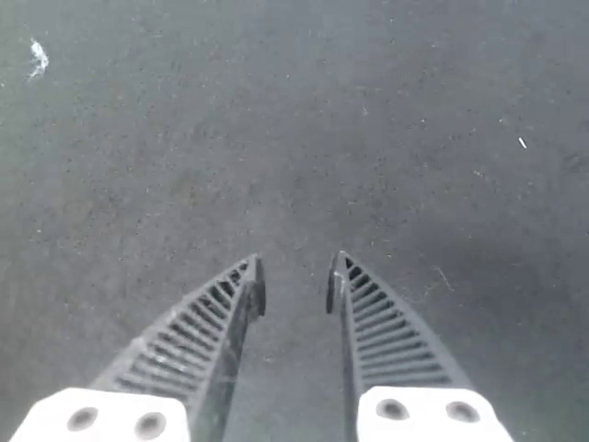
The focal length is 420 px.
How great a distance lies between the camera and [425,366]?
0.292 ft

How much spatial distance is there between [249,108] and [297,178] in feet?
0.149

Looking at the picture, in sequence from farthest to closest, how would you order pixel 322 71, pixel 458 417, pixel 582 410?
pixel 322 71, pixel 582 410, pixel 458 417

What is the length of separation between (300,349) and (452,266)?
0.072 m

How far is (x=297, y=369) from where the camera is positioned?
7.02 inches

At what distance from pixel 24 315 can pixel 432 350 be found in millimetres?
213

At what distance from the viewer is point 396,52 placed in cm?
19.5

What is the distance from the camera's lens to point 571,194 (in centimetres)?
16.5

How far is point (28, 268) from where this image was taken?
0.225 meters

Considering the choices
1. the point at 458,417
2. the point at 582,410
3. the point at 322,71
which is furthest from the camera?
the point at 322,71

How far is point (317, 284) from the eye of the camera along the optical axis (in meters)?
0.184

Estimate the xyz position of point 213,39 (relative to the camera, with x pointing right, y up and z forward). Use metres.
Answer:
(-0.040, 0.093, 0.223)

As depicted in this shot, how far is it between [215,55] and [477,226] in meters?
0.154

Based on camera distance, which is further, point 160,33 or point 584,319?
point 160,33

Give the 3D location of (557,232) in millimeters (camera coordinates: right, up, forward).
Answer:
(105, -7, 164)

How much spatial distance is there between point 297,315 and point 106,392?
11.1 centimetres

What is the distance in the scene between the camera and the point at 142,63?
0.232m

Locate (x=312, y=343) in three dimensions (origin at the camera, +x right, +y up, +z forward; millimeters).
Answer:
(10, -55, 179)

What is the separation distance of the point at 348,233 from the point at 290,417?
8.1cm

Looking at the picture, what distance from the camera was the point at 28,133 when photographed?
244 millimetres

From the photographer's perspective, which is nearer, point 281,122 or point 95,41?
point 281,122

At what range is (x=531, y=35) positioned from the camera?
0.592ft

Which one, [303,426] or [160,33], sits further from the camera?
[160,33]
